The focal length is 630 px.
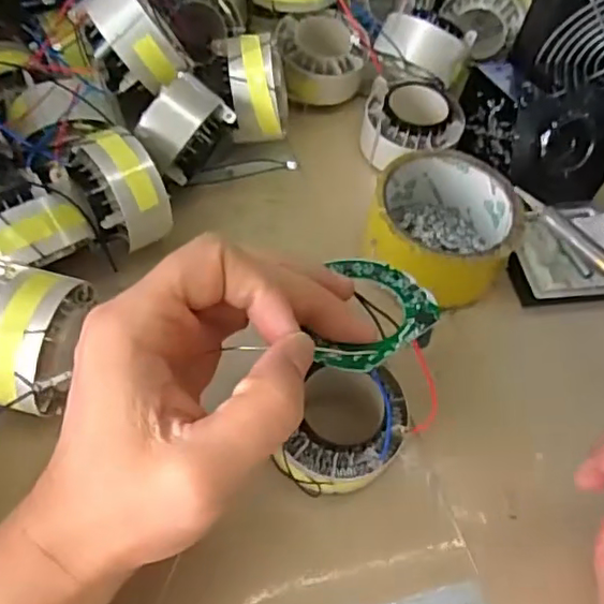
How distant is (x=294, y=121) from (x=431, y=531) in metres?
0.29

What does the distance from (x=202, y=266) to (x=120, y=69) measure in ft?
0.67

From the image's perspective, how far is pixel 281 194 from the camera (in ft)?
1.37

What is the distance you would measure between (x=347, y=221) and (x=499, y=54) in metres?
0.20

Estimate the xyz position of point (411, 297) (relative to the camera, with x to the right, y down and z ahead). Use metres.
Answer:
(0.047, -0.002, 0.271)

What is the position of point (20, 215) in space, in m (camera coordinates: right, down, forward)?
(-0.136, -0.042, 0.307)

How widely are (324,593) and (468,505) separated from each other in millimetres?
83

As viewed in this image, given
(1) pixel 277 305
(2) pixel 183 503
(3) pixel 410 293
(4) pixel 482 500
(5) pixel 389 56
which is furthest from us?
(5) pixel 389 56

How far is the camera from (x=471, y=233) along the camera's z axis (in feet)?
1.33

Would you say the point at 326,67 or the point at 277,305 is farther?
the point at 326,67

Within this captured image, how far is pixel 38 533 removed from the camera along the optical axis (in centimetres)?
20.9

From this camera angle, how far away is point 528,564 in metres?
0.30

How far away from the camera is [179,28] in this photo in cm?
42.2

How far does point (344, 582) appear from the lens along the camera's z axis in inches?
11.43

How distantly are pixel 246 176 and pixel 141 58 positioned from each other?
0.328 ft

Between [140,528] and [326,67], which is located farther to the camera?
[326,67]

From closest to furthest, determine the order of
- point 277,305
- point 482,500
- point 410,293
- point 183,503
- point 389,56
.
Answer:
point 183,503 → point 277,305 → point 410,293 → point 482,500 → point 389,56

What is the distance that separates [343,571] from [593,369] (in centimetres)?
18.8

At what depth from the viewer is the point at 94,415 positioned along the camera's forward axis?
0.20 meters

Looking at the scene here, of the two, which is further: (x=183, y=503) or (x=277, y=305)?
(x=277, y=305)

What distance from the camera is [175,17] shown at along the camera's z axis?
417 mm

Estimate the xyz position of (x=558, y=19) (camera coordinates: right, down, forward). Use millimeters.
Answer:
(164, -180, 403)

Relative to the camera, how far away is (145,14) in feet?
1.14
